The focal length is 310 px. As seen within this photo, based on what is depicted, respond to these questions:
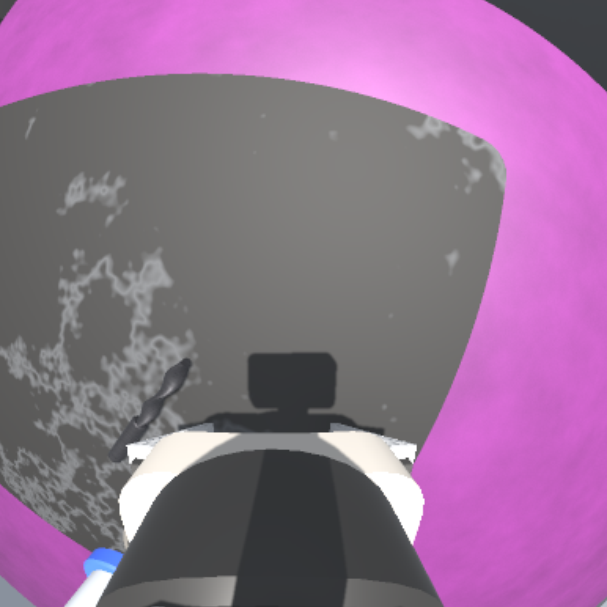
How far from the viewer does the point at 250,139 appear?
14.2 centimetres

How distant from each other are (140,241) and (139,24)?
0.560 ft

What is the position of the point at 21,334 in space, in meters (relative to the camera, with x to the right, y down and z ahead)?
(-0.207, 0.017, 0.161)

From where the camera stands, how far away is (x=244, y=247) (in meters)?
0.147

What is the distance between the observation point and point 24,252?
15.5 cm

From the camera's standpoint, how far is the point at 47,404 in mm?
165

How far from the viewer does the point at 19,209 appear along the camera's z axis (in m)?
0.152

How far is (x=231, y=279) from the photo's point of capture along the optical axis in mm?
149

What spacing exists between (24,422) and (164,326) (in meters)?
0.178

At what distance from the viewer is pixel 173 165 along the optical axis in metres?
0.145

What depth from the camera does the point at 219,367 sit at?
0.153 m

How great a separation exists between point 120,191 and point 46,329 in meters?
0.108

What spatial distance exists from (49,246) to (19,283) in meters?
0.045

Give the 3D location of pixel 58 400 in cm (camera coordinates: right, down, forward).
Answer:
(-17.2, 6.6, 16.3)

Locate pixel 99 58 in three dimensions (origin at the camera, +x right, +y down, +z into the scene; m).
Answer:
(-0.134, -0.182, 0.139)

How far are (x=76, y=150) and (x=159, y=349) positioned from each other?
0.145m

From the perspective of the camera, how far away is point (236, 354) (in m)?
0.152

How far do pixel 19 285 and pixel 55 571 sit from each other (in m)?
0.384
